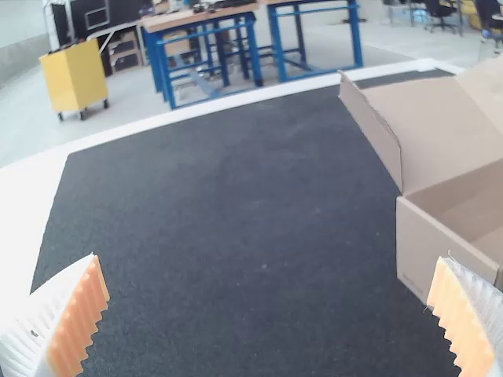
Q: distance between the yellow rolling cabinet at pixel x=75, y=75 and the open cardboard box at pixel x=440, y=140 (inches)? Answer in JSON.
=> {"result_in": 190.1}
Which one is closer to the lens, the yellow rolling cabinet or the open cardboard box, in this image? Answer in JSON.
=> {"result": "open cardboard box"}
